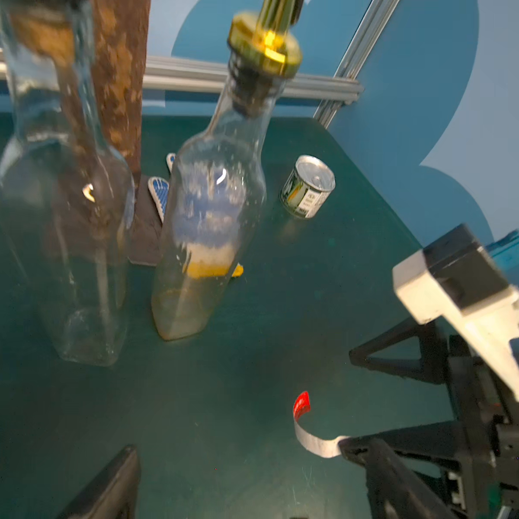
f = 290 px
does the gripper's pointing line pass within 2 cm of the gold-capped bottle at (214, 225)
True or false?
false
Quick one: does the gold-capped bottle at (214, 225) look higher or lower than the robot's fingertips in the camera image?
higher
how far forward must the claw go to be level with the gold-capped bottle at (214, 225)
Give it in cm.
~11.9 cm
